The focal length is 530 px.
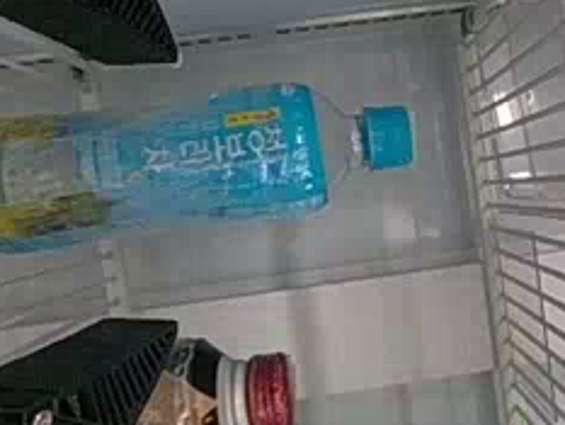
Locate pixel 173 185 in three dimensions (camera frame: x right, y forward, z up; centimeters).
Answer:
(-4.6, 23.8, 1.2)

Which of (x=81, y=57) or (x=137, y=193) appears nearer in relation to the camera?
(x=137, y=193)

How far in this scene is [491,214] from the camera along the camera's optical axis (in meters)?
0.37

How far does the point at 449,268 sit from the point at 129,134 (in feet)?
0.83

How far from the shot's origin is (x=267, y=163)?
23.1 centimetres

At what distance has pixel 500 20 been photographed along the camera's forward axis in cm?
30.4

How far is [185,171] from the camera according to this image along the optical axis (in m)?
0.24

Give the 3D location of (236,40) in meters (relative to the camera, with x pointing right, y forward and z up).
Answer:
(-0.033, 0.397, 0.129)

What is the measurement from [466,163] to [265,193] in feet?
0.72

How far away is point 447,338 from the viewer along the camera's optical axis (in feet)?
1.27

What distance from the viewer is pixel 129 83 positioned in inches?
16.22

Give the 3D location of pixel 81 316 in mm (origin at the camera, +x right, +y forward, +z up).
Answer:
(-132, 378, -69)

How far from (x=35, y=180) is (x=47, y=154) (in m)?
0.01

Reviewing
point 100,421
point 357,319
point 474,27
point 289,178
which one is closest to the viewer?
point 100,421

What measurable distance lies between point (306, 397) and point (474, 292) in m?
0.15

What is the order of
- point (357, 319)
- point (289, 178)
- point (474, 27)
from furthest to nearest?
point (357, 319), point (474, 27), point (289, 178)

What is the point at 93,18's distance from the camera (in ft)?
0.48

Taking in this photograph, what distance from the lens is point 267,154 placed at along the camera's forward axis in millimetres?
231

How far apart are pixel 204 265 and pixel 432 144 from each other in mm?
201

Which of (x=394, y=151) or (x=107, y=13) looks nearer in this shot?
(x=107, y=13)

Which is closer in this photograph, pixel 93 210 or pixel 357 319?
pixel 93 210

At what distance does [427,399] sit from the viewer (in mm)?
409

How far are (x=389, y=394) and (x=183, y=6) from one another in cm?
31.7
